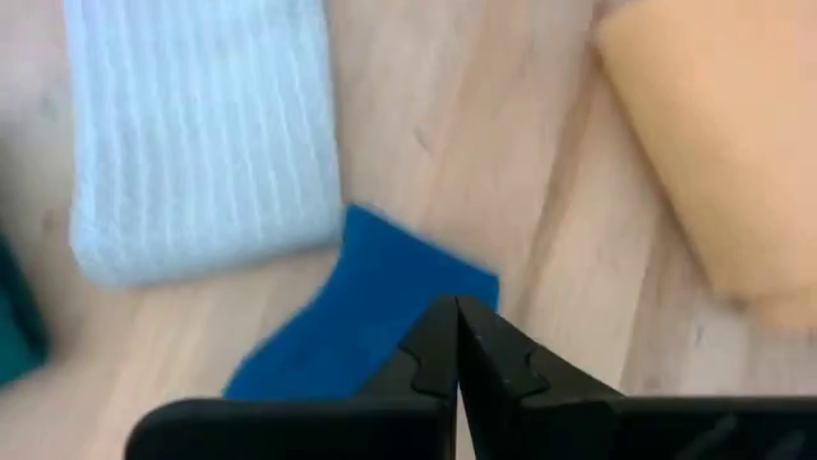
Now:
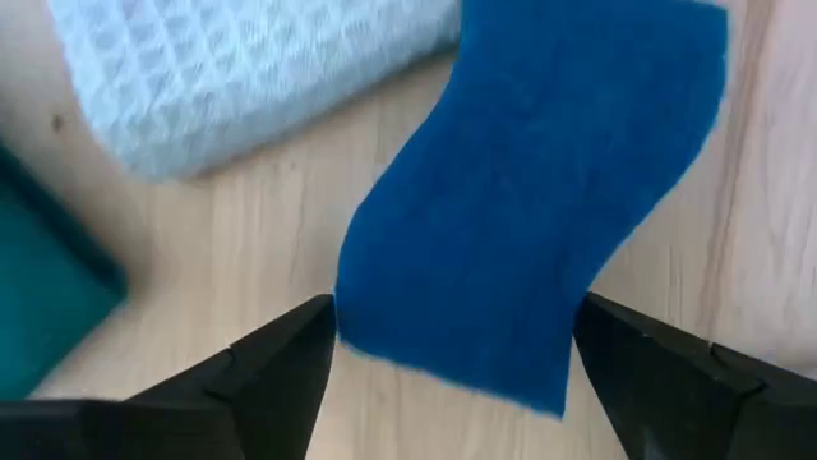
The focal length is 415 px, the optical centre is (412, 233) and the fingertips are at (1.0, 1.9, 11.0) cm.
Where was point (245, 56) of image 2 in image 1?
[193, 226]
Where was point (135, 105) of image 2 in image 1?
[107, 238]
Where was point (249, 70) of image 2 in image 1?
[193, 234]
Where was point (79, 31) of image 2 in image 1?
[88, 185]
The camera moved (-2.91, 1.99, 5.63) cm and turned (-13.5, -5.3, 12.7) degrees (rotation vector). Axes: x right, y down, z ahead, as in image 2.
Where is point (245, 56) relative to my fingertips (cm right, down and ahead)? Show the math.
Match in image 1: (193, 226)
Lens distortion: small
Without the rotation = (193, 226) rotated by (13.5, 5.3, -12.7) degrees = (229, 173)
Parallax in y = 173 − 56 = 117 px
Pixels from centre = 173 − 233 = -60 px
Depth = (focal length × move down − pixels from centre × move ahead) ÷ parallax = (415 × 1.99 − (-60) × 5.63) ÷ 117 = (825.85 − (-337.8)) ÷ 117 = 1163.65 ÷ 117 = 9.9 cm
Right of the camera = (x − centre x) × depth ÷ focal length = (245 − 412) × 9.9 ÷ 415 = -4.0 cm
Down from the camera = (y − centre y) × depth ÷ focal length = (56 − 233) × 9.9 ÷ 415 = -4.2 cm
Offset = (right, down, depth) − fingertips = (-4.0, -4.2, 9.9) − (1.0, 1.9, 11.0) = (-5.0, -6.1, -1.1) cm
Between the fingers? no
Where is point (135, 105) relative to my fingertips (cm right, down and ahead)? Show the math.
Match in image 1: (107, 238)
Lens distortion: small
Without the rotation = (107, 238) rotated by (13.5, 5.3, -12.7) degrees = (158, 202)
Parallax in y = 202 − 105 = 97 px
Pixels from centre = 202 − 233 = -31 px
Depth = (focal length × move down − pixels from centre × move ahead) ÷ parallax = (415 × 1.99 − (-31) × 5.63) ÷ 97 = (825.85 − (-174.53)) ÷ 97 = 1000.38 ÷ 97 = 10.3 cm
Right of the camera = (x − centre x) × depth ÷ focal length = (135 − 412) × 10.3 ÷ 415 = -6.9 cm
Down from the camera = (y − centre y) × depth ÷ focal length = (105 − 233) × 10.3 ÷ 415 = -3.2 cm
Offset = (right, down, depth) − fingertips = (-6.9, -3.2, 10.3) − (1.0, 1.9, 11.0) = (-7.9, -5.1, -0.7) cm
Between the fingers? no
